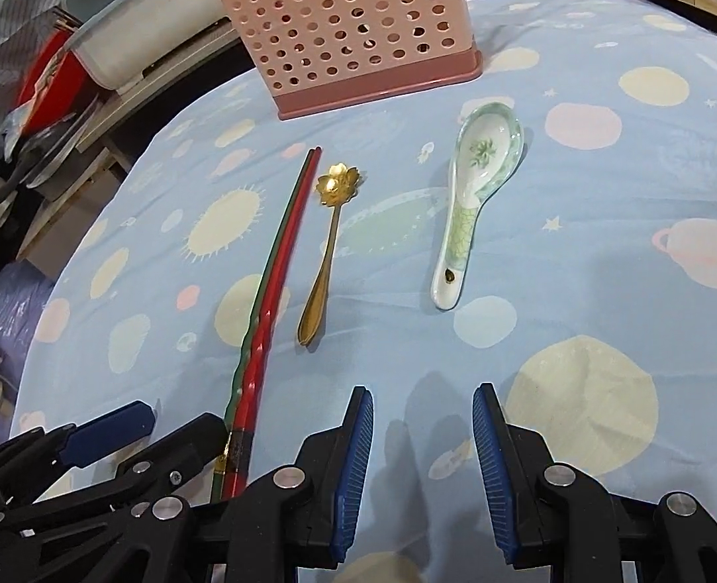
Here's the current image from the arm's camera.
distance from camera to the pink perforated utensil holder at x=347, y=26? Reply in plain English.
The pink perforated utensil holder at x=347, y=26 sits about 26.1 cm away.

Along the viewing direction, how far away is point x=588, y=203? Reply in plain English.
Depth: 16.8 cm.

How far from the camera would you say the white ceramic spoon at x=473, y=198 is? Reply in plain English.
Around 19.1 cm.

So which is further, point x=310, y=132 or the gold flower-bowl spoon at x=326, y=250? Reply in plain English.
Point x=310, y=132 is deeper.

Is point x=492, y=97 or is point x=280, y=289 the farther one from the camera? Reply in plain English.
The farther one is point x=492, y=97.

